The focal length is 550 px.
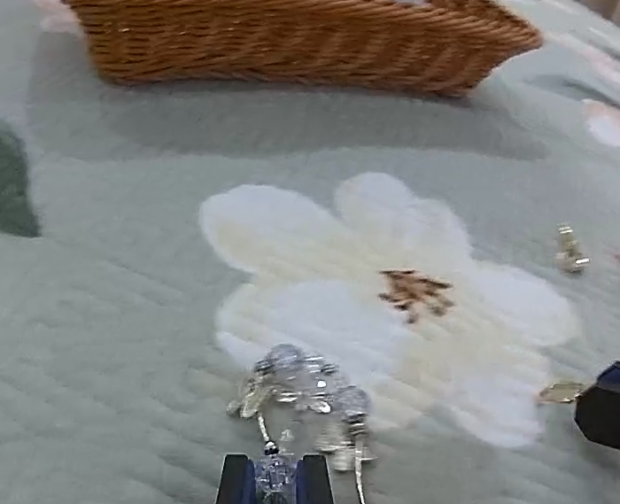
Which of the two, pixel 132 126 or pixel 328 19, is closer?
pixel 132 126

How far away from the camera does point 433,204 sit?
0.233 metres

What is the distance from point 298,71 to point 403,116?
62mm

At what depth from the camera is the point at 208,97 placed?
263 mm

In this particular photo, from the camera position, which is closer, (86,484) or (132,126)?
(86,484)

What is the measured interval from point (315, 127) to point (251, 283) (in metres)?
0.116

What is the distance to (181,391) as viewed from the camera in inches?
5.33

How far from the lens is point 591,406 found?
0.462ft

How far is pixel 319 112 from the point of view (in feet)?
0.902

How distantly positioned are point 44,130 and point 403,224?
0.158 meters

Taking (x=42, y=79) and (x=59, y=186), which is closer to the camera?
(x=59, y=186)

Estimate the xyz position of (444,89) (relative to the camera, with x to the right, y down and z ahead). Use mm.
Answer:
(84, -104, 329)

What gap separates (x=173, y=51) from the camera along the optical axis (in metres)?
0.249

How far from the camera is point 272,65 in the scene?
27.8 cm

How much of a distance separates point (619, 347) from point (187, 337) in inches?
6.48

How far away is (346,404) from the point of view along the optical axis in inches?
5.58

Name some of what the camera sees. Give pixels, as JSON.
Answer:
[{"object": "clear bead bracelet", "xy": [304, 390]}]

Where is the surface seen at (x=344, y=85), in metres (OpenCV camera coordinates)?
(0.020, -0.096, 0.306)
